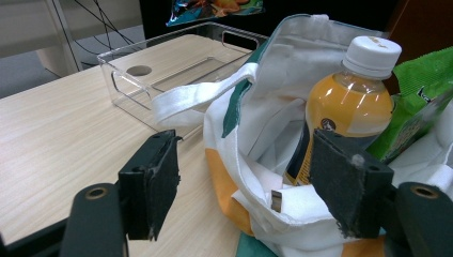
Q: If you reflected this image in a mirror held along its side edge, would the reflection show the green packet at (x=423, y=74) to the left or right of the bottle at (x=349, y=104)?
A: left
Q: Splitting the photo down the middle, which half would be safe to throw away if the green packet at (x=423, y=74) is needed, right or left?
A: left
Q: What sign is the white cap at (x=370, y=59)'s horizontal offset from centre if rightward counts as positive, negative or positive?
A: positive
